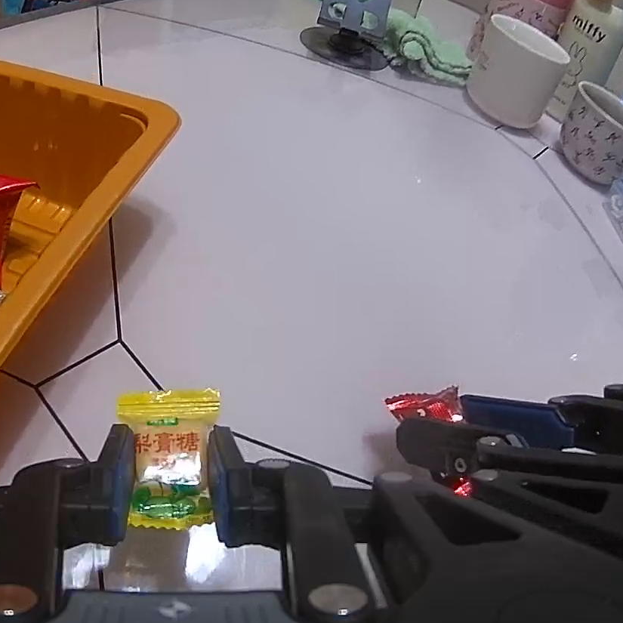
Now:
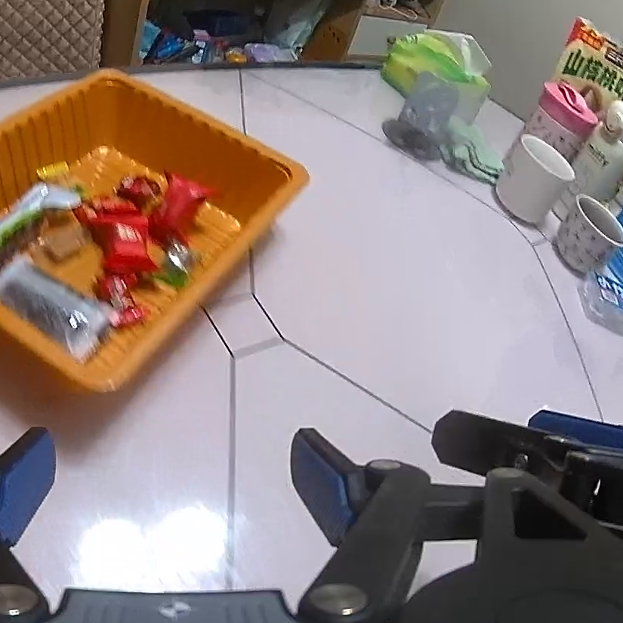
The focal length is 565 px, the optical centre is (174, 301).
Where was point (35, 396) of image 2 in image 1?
out of view
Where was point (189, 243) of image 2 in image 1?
[2, 273]
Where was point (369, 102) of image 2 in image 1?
[277, 13]
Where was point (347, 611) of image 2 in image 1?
on the gripper
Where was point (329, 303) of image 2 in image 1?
[255, 323]
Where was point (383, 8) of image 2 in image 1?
out of view
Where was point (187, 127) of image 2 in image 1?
out of view
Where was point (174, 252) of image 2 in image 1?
out of view
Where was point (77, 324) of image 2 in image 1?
out of view
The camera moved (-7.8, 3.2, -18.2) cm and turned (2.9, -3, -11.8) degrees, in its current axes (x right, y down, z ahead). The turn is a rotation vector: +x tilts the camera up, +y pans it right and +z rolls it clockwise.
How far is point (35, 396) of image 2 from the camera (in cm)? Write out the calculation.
Same point in image 1: out of view, so can't triangulate
Estimated depth ≈ 34.9 cm
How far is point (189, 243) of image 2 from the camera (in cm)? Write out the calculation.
Same point in image 1: (2, 273)
Lens distortion: small
Corrected for the turn = (2, 273) rotated by (-2.9, 3, 11.8) degrees = (40, 271)
Parallax in x = 40 - 189 = -149 px
Pixels from centre = 40 - 174 = -134 px
Depth = (focal length · move right - pixels from centre · move ahead) / parallax = (565 · (-7.8) - (-134) · (-18.2)) / (-149) = (-4407 - 2438.8) / (-149) = -6845.8 / (-149) = 45.9 cm
